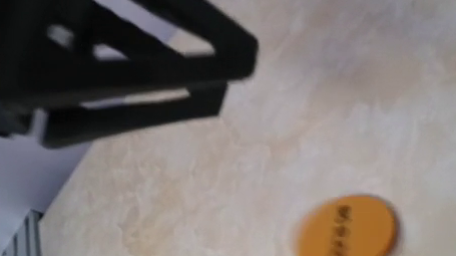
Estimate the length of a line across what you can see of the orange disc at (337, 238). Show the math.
Physical size ≈ 5.3 cm
Edge pixels: (297, 255), (395, 215)
Size in the image = sqrt((395 - 297)^2 + (255 - 215)^2) = 106 px
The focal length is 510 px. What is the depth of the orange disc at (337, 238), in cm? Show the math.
Depth = focal length * physical size / size in the image = 510 * 5.3 / 106 = 25.5 cm
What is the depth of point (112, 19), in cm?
21.2
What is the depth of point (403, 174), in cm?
24.3
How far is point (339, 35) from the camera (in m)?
0.333
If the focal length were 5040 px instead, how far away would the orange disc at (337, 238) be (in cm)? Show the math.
Depth = focal length * physical size / size in the image = 5040 * 5.3 / 106 = 252.0 cm
